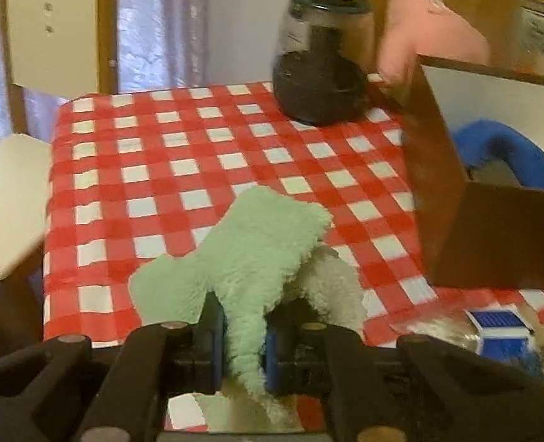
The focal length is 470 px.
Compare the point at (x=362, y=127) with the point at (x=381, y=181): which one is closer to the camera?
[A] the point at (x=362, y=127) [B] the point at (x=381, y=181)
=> [B]
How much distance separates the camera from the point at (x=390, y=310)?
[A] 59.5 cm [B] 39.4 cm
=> [B]
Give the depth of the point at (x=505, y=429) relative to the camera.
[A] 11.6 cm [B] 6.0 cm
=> [B]
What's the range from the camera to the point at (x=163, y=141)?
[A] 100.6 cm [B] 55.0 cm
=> [B]
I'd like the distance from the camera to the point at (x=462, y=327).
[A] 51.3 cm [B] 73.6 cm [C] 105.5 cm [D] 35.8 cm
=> [D]
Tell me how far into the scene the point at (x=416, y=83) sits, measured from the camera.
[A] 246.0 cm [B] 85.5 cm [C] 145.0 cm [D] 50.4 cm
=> [D]
